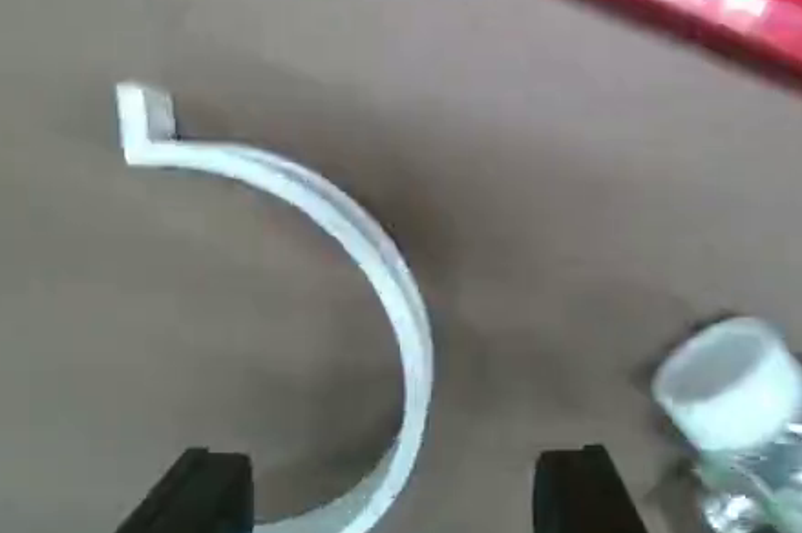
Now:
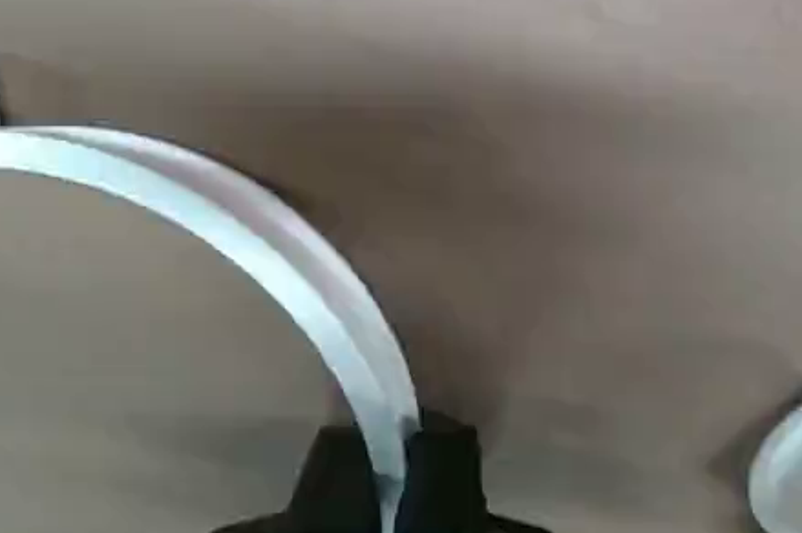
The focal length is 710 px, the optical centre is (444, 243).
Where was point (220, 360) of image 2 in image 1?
[302, 292]
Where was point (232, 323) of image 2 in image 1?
[314, 266]
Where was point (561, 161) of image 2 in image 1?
[536, 164]
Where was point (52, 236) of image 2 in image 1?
[198, 202]
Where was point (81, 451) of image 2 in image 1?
[198, 357]
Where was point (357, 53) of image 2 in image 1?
[408, 91]
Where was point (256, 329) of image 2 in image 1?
[329, 271]
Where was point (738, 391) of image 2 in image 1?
[652, 324]
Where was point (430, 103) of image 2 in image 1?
[453, 123]
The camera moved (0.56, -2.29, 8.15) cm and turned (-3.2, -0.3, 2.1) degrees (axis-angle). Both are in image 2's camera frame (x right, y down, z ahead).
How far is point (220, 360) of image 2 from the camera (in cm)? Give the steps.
Same point in image 1: (302, 292)
Lens distortion: small
Corrected for the turn = (302, 292) rotated by (3.2, 0.3, -2.1) degrees = (307, 257)
Parallax in y = 257 − 360 = -103 px
Pixels from centre = 257 − 243 = 14 px
Depth = (focal length × move down − pixels from centre × move ahead) ÷ parallax = (710 × (-2.29) − 14 × 8.15) ÷ (-103) = (-1625.9 − 114.1) ÷ (-103) = -1740 ÷ (-103) = 16.9 cm
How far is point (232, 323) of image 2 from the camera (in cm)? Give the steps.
Same point in image 1: (314, 266)
Lens distortion: small
Corrected for the turn = (314, 266) rotated by (3.2, 0.3, -2.1) degrees = (318, 231)
Parallax in y = 231 − 323 = -92 px
Pixels from centre = 231 − 243 = -12 px
Depth = (focal length × move down − pixels from centre × move ahead) ÷ parallax = (710 × (-2.29) − (-12) × 8.15) ÷ (-92) = (-1625.9 − (-97.8)) ÷ (-92) = -1528.1 ÷ (-92) = 16.6 cm
